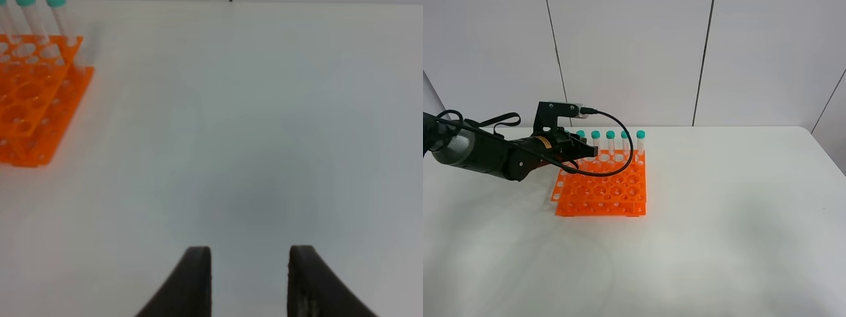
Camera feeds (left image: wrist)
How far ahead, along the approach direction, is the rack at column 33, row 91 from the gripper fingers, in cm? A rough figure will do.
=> Approx. 35 centimeters.
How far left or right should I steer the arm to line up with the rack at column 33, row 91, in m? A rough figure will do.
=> Close to 0.20 meters to the left.
